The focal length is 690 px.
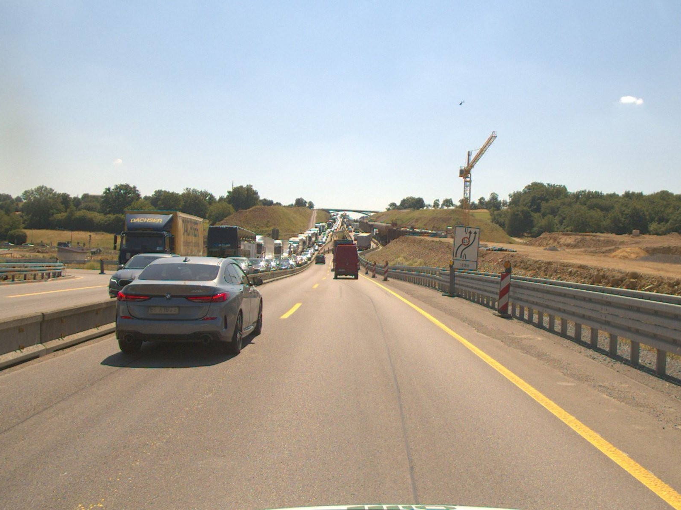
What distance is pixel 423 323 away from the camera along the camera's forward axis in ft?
51.7

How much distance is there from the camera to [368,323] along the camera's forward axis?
1539 centimetres

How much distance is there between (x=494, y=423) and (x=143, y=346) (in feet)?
15.3

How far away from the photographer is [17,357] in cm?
915

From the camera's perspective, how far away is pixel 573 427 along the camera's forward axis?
20.3 feet

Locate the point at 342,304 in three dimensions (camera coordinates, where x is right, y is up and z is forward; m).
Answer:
(0.08, -1.48, 21.19)

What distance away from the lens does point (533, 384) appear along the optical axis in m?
8.31

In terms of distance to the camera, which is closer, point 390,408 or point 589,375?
point 390,408

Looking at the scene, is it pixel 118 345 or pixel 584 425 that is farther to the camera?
pixel 118 345

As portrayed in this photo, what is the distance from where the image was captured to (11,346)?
9.10 m

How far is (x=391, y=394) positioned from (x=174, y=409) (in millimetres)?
2307

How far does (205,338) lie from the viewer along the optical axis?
883 cm

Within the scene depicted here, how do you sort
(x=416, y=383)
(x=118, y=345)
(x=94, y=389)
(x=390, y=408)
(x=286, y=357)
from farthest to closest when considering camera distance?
(x=286, y=357) → (x=118, y=345) → (x=416, y=383) → (x=94, y=389) → (x=390, y=408)

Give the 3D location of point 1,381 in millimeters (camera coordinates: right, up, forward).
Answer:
(-3872, -1386, 8009)

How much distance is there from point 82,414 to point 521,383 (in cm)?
498

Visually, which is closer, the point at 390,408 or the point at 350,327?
the point at 390,408

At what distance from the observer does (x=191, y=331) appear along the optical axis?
8.82 meters

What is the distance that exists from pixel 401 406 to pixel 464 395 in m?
0.98

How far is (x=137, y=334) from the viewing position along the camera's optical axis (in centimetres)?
877

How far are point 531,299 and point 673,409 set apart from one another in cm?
1056

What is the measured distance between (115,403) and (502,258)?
53.0 meters

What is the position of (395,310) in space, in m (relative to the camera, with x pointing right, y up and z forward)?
(1.56, -1.49, 19.56)

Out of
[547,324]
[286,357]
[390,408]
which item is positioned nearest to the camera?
[390,408]
